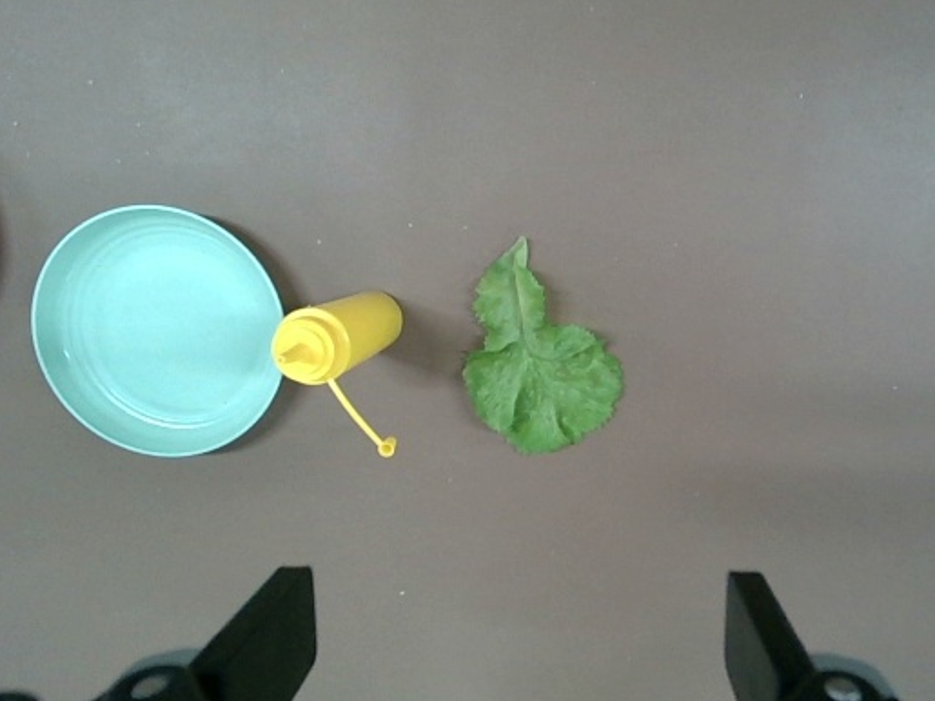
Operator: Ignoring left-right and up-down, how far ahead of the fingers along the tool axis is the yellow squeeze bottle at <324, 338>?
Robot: 257 millimeters.
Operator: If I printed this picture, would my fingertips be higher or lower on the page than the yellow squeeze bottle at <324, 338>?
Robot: Lower.
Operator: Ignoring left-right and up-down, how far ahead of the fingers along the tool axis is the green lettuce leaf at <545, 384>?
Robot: 397 millimeters.
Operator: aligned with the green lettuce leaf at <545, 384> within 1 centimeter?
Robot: No.
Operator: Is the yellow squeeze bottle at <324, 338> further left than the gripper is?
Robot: Yes.
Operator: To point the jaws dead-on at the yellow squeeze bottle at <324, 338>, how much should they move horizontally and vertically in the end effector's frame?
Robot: Left: 134 millimeters, then up: 26 millimeters.
